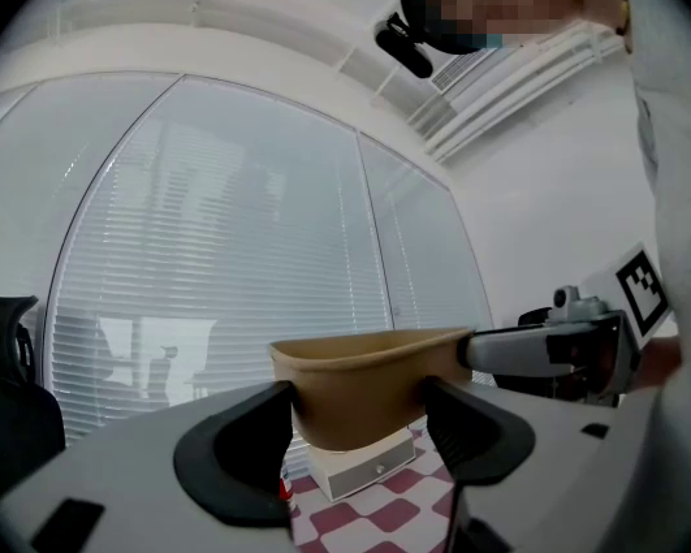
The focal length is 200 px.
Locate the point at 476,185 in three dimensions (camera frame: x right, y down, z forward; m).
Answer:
(1.292, -0.939, 1.639)

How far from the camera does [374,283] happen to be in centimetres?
77.4

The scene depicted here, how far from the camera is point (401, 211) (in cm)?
107.0

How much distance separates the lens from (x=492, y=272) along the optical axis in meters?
1.42

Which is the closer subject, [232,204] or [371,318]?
[232,204]

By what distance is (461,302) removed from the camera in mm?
1093

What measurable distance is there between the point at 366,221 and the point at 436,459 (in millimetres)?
897

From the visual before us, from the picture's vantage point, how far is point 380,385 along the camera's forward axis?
8.0 cm

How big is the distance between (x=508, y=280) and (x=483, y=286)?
237 millimetres

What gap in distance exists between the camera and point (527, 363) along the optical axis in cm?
8.1

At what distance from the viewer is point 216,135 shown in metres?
0.62

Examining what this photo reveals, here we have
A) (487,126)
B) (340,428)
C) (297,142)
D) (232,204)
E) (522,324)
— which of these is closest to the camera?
(340,428)

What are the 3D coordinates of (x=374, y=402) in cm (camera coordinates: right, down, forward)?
(1.2, 5.7, 7.8)

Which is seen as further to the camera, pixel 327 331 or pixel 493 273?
pixel 493 273

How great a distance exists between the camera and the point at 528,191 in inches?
48.83

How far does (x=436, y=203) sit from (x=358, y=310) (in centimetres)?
118.9

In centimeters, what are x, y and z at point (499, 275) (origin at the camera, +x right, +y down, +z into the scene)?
(128.9, -2.9, 137.9)

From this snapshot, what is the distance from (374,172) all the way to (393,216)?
312 millimetres

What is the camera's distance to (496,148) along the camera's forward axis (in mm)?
1492

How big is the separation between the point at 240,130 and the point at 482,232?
1.90 meters

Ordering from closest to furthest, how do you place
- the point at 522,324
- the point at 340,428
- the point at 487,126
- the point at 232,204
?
the point at 340,428, the point at 232,204, the point at 522,324, the point at 487,126

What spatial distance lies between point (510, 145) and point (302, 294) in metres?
2.35

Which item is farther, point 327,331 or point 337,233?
point 337,233
